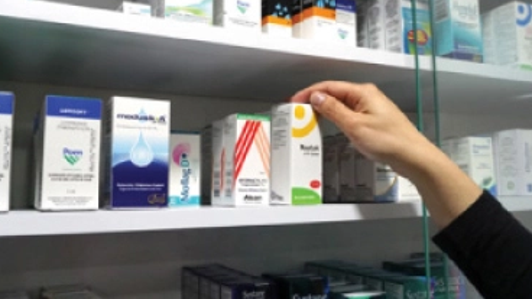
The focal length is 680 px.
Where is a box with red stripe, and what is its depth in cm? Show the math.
Pixel: (245, 161)
Edges: (243, 205), (247, 114)
Size in the image = sqrt((247 - 243)**2 + (205 - 114)**2) = 91 px
Physical size ~ 8.6 cm
Depth = focal length * physical size / size in the image = 680 * 8.6 / 91 = 64.3 cm
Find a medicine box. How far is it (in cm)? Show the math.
Pixel: (67, 153)
Edges: (64, 208), (71, 97)
Size in the image = sqrt((71 - 64)**2 + (208 - 97)**2) = 111 px
Physical size ~ 9.3 cm
Depth = focal length * physical size / size in the image = 680 * 9.3 / 111 = 57.0 cm
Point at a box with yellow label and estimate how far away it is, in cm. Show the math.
Pixel: (295, 156)
Edges: (294, 104), (298, 204)
Size in the image = sqrt((298 - 294)**2 + (204 - 104)**2) = 100 px
Physical size ~ 9.7 cm
Depth = focal length * physical size / size in the image = 680 * 9.7 / 100 = 66.0 cm
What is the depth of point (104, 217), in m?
0.56
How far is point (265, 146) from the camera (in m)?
0.66
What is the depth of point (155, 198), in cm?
59.6
